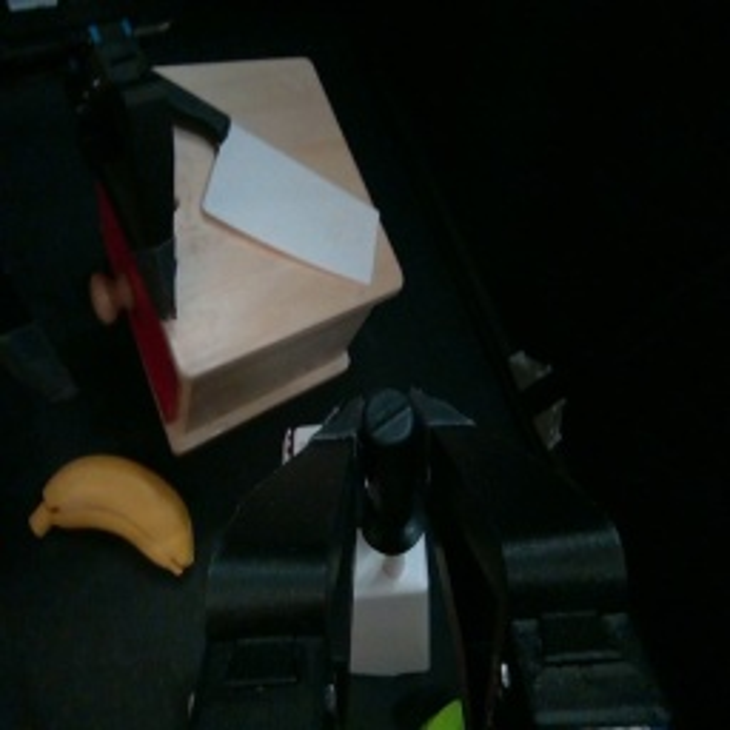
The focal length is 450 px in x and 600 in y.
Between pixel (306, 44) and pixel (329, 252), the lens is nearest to pixel (329, 252).
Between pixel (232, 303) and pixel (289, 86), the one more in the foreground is pixel (232, 303).
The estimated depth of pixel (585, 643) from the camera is 7 cm.
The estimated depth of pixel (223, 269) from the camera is 24 cm.
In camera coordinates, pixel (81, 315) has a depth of 30 cm.
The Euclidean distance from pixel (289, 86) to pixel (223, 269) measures 12 cm.
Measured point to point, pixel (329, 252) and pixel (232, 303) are 6 cm apart.
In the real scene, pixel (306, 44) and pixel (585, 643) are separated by 51 cm, point to point.
